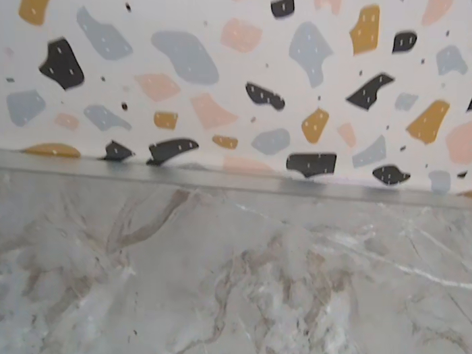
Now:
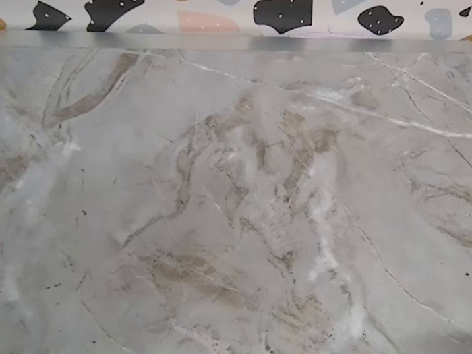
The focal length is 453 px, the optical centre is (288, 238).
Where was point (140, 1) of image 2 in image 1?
[195, 146]
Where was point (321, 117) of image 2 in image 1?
[339, 259]
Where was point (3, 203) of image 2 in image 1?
[68, 318]
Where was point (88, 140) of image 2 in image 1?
[143, 266]
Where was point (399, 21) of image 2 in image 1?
[406, 176]
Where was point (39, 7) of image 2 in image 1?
[111, 144]
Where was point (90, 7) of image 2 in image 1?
[153, 147]
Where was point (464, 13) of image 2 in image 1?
[461, 175]
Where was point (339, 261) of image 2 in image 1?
out of view
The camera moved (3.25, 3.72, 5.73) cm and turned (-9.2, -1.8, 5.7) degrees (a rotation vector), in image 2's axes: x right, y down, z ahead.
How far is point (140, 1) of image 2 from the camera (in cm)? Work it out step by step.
Match in image 1: (195, 146)
Lens distortion: small, but non-square pixels can throw off triangulation
Depth by eye ≈ 36.9 cm
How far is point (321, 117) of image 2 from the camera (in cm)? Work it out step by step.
Match in image 1: (339, 259)
Lens distortion: small, but non-square pixels can throw off triangulation
Depth by eye ≈ 36.9 cm
